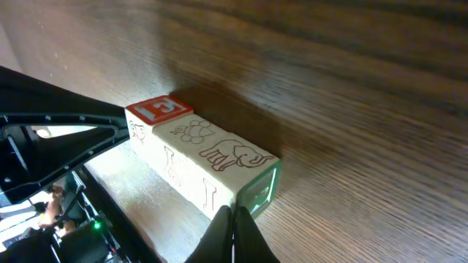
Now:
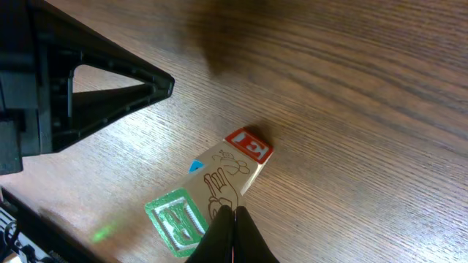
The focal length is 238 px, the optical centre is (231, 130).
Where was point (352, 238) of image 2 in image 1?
[272, 218]
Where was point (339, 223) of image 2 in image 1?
hidden
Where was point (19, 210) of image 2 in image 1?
[88, 178]
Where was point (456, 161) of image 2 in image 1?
[360, 99]
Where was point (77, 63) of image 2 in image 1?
moved
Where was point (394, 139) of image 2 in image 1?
[279, 76]
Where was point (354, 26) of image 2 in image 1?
out of view
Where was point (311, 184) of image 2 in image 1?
hidden
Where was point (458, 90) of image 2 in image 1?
out of view
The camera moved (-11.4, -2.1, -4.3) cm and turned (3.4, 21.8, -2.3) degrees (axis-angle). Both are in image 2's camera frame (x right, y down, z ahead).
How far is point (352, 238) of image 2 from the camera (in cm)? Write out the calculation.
In image 1: (272, 218)
Lens distortion: small
With the camera's turn undone = (272, 218) rotated by (-3.4, -21.8, 2.3) degrees = (176, 235)
Parallax in x = 176 − 352 = -176 px
Pixels from centre = 176 − 231 = -55 px
Depth = (focal length × move right − pixels from centre × move ahead) ÷ parallax = (238 × (-11.4) − (-55) × (-4.3)) ÷ (-176) = (-2713.2 − 236.5) ÷ (-176) = -2949.7 ÷ (-176) = 16.8 cm
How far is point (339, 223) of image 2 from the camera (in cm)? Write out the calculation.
In image 1: hidden, so can't triangulate
Estimated depth ≈ 16.8 cm
